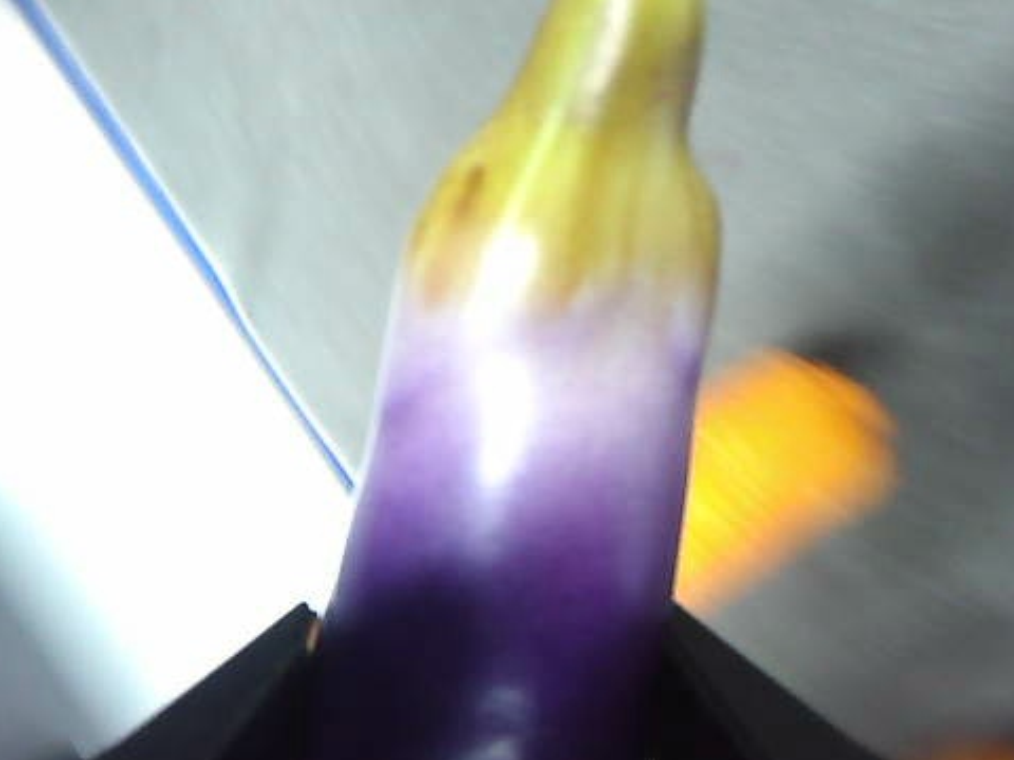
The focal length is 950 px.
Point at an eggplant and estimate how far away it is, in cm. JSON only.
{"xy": [522, 530], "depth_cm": 9.2}
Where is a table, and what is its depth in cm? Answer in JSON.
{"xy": [968, 129], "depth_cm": 25.8}
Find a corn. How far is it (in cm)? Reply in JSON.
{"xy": [784, 467], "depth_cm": 23.6}
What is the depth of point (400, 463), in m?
0.100
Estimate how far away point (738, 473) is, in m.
0.239
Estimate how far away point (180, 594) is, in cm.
31.2
